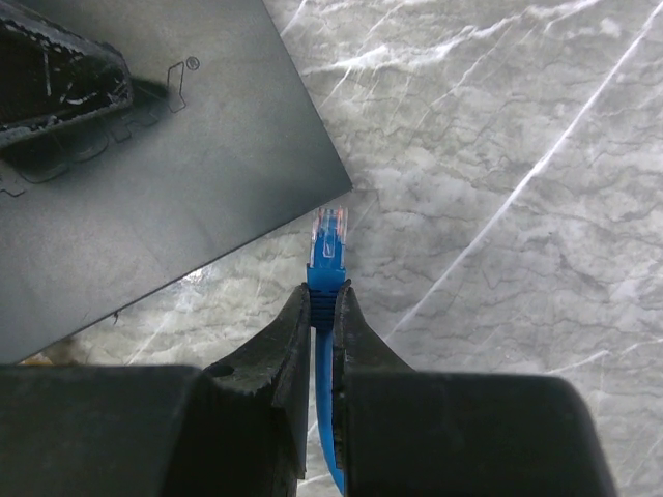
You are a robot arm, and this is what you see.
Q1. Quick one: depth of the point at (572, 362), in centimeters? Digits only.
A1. 18.0

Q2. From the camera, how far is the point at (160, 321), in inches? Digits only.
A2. 6.2

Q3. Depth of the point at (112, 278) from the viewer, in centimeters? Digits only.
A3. 12.6

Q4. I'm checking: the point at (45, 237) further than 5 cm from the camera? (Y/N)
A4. Y

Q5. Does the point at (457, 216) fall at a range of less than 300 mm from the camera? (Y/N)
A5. Y

